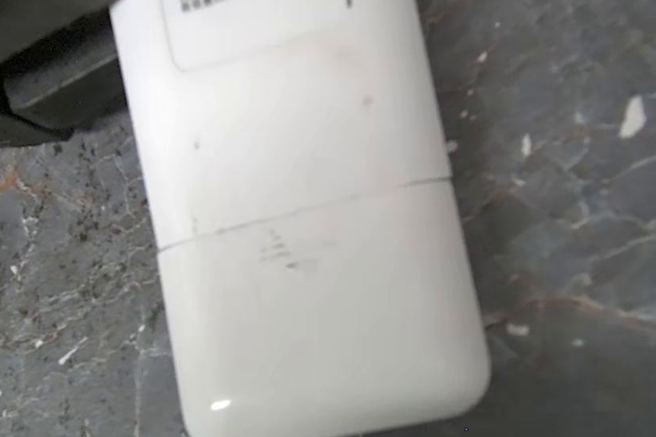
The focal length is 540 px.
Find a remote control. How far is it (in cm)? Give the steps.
Location: (297, 197)
Edges: (139, 159), (436, 100)
Span in the image = sqrt((436 - 139)^2 + (159 - 100)^2) = 303 px
Real span: about 5.3 cm
Depth = focal length * real span / span in the image = 540 * 5.3 / 303 = 9.4 cm
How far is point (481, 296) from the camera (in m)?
0.102
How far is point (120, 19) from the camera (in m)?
0.097
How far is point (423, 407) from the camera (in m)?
0.089
